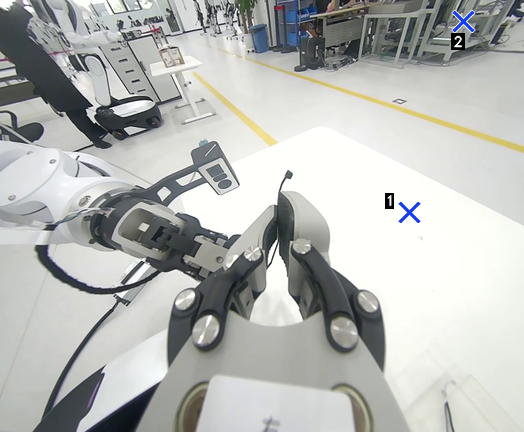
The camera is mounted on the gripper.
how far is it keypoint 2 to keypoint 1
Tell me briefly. approx 3.98 metres
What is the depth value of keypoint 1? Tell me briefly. Somewhere near 0.42 metres.
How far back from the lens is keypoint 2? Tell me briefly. That's 2.49 metres.
